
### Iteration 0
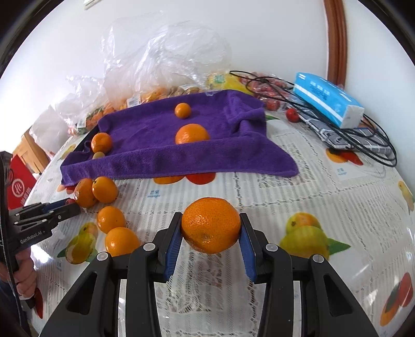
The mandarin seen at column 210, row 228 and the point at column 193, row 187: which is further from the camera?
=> point at column 193, row 187
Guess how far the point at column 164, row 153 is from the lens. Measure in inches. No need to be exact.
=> 7

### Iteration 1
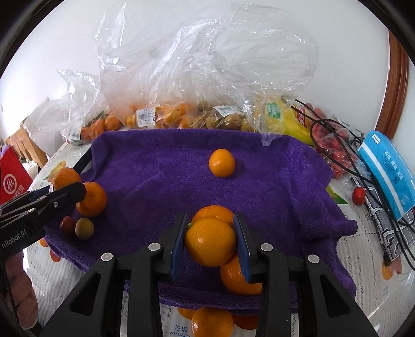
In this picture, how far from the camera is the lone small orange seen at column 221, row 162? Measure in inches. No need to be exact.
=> 7
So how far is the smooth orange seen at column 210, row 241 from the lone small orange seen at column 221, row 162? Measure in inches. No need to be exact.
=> 4

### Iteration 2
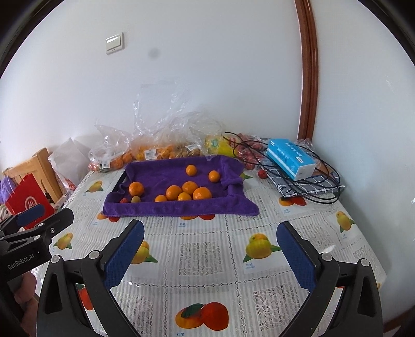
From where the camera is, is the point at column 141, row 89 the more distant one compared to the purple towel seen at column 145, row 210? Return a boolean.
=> True
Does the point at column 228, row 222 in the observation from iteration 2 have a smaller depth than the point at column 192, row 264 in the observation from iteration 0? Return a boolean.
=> False
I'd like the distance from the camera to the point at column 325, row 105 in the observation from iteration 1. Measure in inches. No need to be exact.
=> 12
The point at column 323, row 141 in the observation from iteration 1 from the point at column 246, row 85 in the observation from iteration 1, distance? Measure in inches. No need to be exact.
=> 6
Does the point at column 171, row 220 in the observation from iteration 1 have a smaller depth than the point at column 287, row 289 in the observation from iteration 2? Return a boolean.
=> True
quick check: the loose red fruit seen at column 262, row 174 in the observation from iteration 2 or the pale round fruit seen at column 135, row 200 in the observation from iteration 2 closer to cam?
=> pale round fruit
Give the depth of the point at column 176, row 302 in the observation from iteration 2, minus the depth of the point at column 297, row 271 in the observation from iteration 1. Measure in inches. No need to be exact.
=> 5
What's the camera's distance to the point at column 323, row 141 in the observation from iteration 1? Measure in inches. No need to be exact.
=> 8
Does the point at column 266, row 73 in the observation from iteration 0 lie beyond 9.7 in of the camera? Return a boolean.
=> True
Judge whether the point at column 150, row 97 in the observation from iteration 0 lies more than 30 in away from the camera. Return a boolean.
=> False
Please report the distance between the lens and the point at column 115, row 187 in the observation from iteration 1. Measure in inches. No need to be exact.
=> 7
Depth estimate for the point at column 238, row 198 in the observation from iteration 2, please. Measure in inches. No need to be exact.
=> 14
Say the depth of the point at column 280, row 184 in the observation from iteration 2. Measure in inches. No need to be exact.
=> 16
